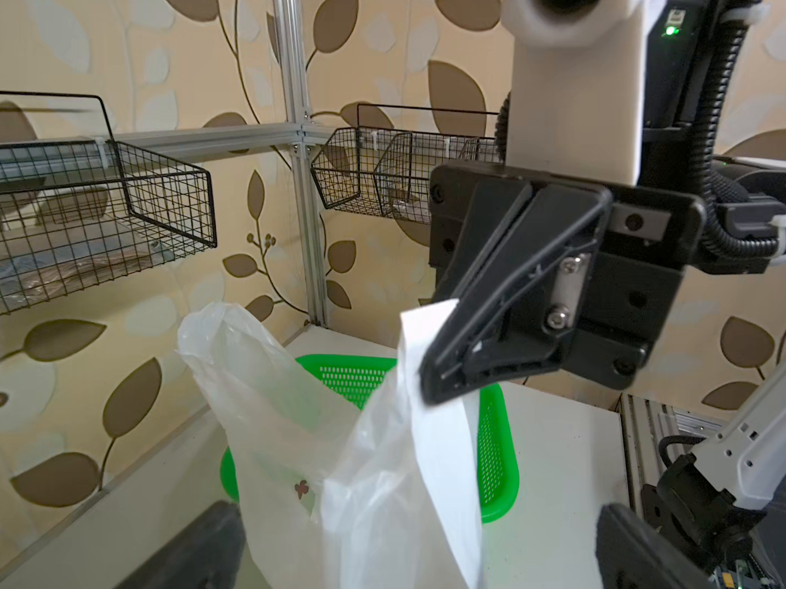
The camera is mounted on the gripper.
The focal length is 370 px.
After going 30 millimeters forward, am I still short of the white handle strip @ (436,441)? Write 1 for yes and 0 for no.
0
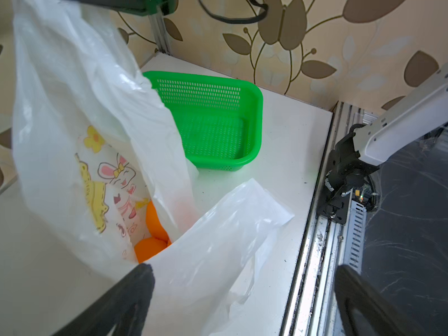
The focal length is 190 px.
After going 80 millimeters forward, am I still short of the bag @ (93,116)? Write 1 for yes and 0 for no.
1
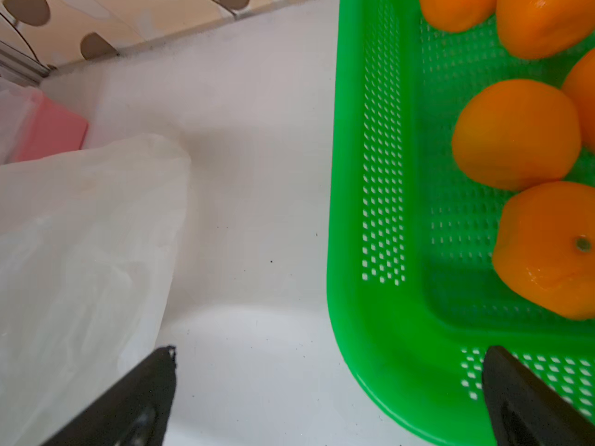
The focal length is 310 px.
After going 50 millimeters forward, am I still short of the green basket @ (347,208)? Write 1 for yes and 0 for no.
1
